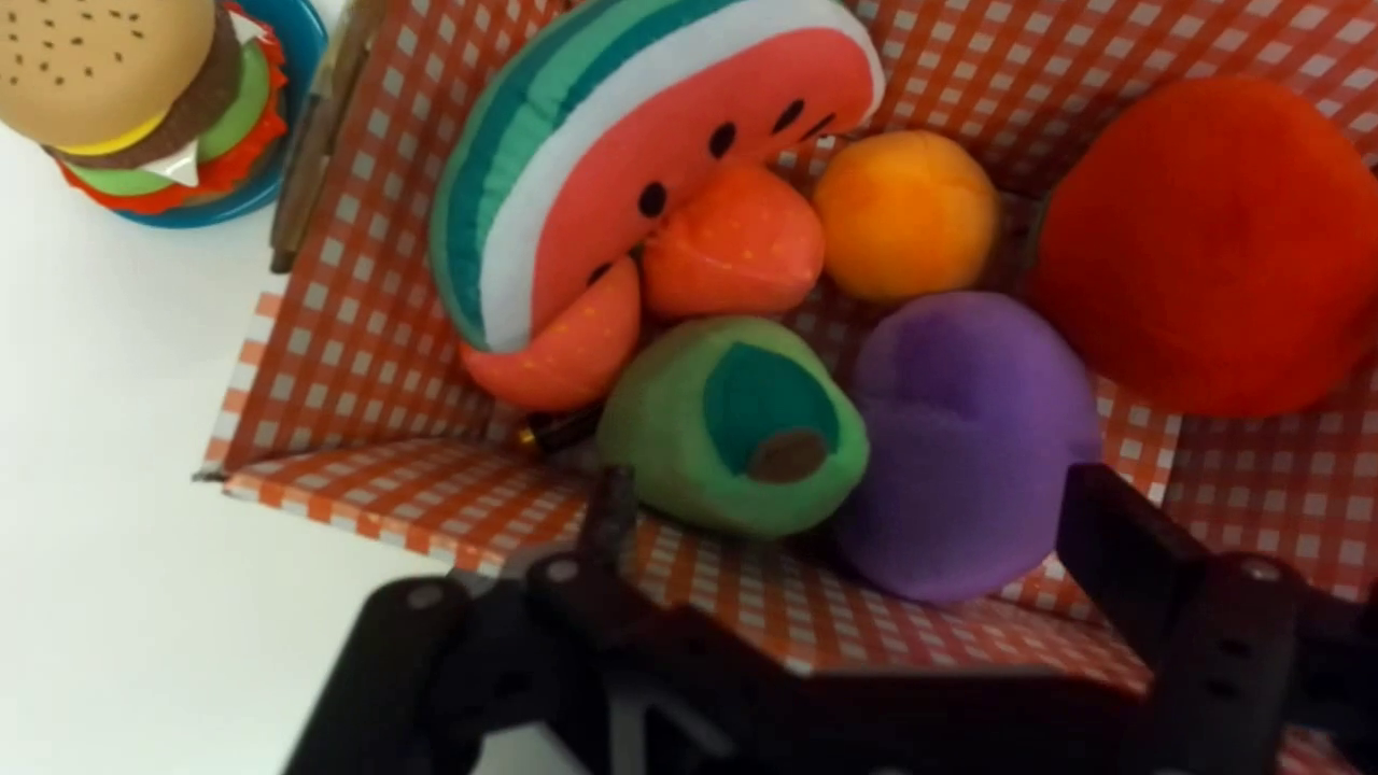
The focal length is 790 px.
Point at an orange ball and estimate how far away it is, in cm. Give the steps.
Position in the image: (904, 216)
Edges: (823, 231), (998, 197)
Span in the image = sqrt((998 - 823)^2 + (231 - 197)^2) = 178 px
True span: about 5.0 cm
Distance = focal length * true span / span in the image = 790 * 5.0 / 178 = 22.2 cm
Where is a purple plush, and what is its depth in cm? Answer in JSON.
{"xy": [969, 464], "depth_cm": 18.3}
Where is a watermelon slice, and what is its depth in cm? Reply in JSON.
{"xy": [646, 161], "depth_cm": 16.7}
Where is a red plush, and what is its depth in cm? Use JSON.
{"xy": [1206, 248], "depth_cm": 17.0}
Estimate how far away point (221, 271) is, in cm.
26.3
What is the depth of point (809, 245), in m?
0.213
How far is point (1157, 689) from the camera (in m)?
0.083
